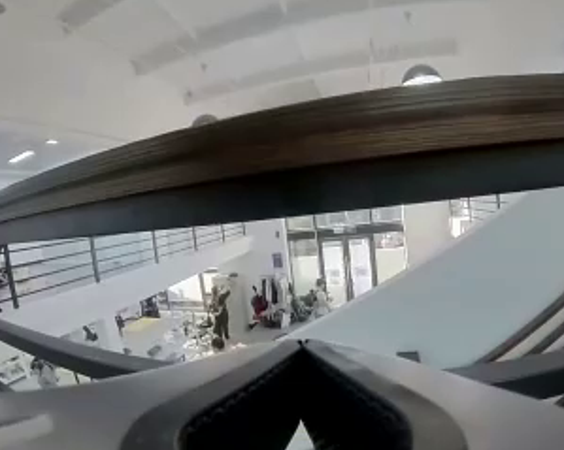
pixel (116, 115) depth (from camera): 355 cm
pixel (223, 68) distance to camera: 409 cm
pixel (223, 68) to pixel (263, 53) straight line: 71 cm
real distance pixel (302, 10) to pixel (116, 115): 280 cm
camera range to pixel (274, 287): 713 cm
